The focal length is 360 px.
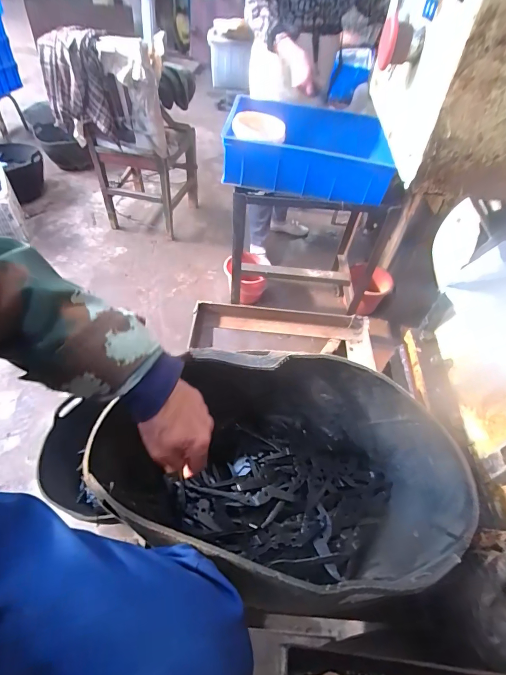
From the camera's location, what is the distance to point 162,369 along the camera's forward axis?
0.373 meters

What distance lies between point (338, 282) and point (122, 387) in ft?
4.606

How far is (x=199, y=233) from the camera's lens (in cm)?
238.8

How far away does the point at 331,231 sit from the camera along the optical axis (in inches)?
87.17

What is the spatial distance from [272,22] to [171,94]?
2.017 feet

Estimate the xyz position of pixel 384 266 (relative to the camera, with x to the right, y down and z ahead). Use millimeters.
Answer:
(650, -351, 1794)

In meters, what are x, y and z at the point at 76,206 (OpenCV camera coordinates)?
(-1.218, -0.906, 2.509)

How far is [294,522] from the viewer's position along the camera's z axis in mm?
490

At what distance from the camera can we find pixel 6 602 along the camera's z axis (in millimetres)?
246

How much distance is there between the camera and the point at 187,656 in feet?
0.754

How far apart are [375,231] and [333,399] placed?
1482mm

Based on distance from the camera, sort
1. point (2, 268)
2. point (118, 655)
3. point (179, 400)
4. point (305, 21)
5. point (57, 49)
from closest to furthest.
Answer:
1. point (118, 655)
2. point (2, 268)
3. point (179, 400)
4. point (305, 21)
5. point (57, 49)

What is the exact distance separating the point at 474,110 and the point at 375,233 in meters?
1.686

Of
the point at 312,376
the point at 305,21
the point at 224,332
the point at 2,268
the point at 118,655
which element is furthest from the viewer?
the point at 305,21

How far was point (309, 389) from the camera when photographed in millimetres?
581

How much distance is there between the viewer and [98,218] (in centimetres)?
246.6

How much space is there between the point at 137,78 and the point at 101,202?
1.215m

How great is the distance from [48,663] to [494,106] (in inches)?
18.72

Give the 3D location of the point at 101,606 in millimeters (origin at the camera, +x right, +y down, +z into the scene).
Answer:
(-104, 183, 248)

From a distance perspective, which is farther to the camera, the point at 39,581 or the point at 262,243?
the point at 262,243

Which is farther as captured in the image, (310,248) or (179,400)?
(310,248)

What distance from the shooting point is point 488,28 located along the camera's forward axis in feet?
0.742

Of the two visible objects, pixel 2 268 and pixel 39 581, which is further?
pixel 2 268
